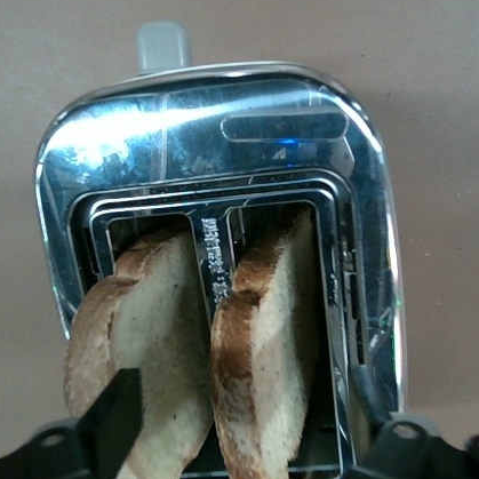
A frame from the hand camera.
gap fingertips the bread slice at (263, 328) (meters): 0.02
